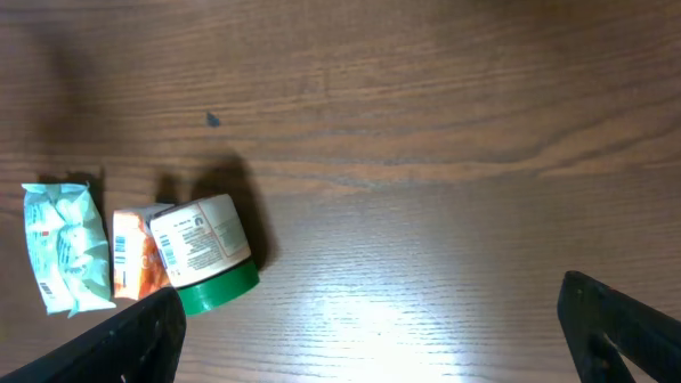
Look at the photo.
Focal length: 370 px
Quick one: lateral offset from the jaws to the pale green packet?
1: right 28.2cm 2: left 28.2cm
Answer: 2
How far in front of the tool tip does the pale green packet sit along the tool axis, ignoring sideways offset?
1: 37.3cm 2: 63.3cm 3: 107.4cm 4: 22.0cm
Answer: 4
